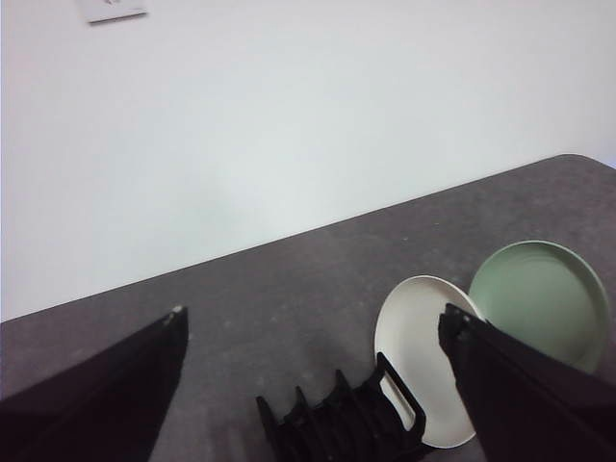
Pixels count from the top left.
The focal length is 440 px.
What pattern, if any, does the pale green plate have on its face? None, it's plain
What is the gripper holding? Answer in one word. Nothing
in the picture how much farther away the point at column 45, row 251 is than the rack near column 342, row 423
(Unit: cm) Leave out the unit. 22.2
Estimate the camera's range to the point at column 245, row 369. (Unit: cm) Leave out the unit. 67.3
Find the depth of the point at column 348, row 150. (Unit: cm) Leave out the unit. 89.6
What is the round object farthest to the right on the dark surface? It is a pale green plate.
